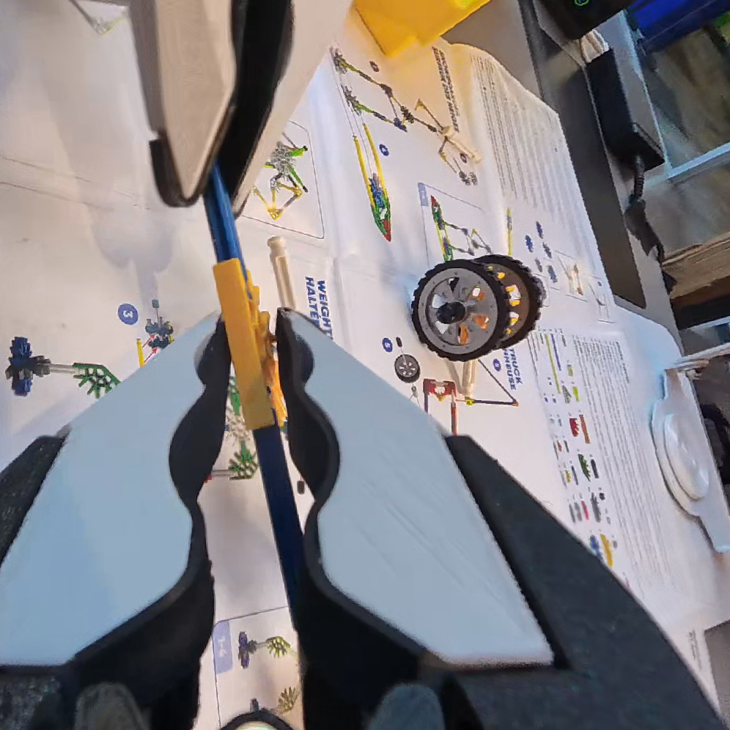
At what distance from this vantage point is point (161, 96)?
0.12m

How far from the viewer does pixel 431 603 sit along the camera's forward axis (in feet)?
0.23

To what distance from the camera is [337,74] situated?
299mm

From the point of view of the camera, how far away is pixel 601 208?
0.54 meters

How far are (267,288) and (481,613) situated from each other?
0.551 ft

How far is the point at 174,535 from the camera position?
0.242 feet

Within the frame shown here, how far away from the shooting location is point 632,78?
0.64 metres

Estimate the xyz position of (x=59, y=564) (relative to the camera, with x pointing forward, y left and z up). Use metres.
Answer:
(0.067, 0.038, -0.025)

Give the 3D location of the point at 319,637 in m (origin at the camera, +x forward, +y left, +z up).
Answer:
(0.074, 0.006, -0.035)

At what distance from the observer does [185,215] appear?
0.662 feet

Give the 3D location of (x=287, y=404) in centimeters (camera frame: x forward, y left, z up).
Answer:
(12.4, 1.7, -0.9)

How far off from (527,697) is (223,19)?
12.5 cm

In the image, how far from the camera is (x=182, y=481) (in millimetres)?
82

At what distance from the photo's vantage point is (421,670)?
0.07 m
